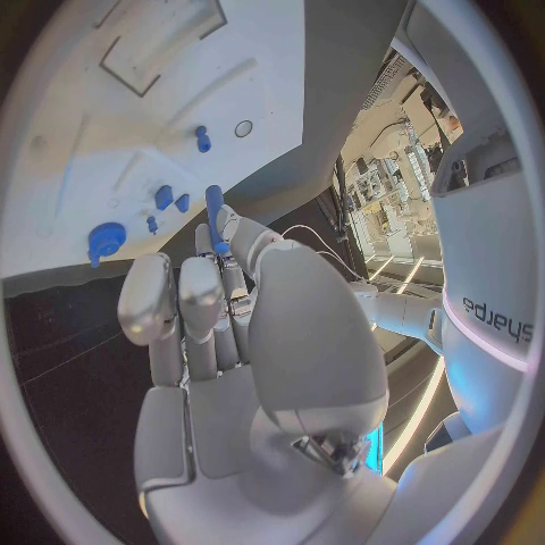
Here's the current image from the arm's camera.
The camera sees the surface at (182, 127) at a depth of 11 centimeters.
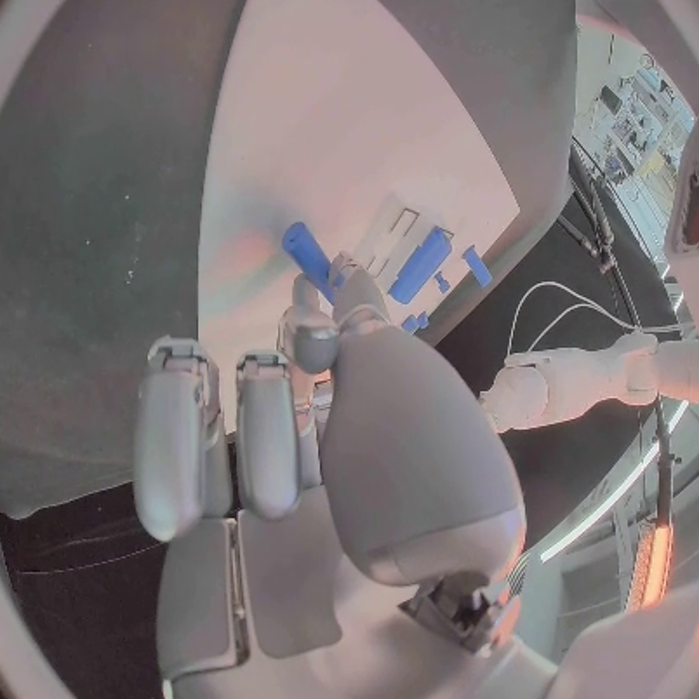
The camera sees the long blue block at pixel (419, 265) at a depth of 18 centimeters.
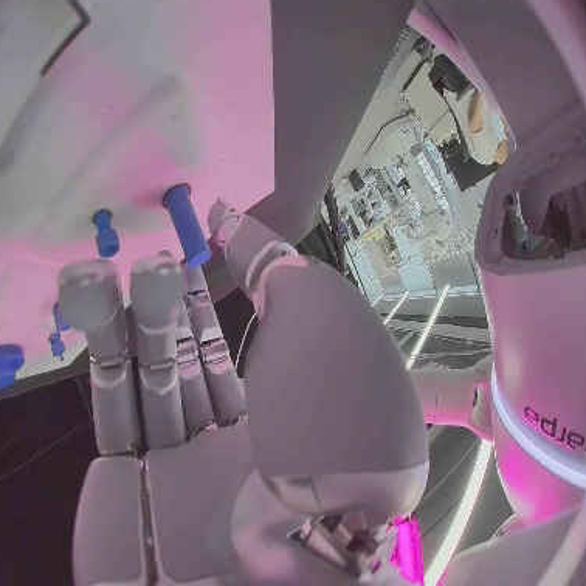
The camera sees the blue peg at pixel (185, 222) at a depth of 11 centimeters.
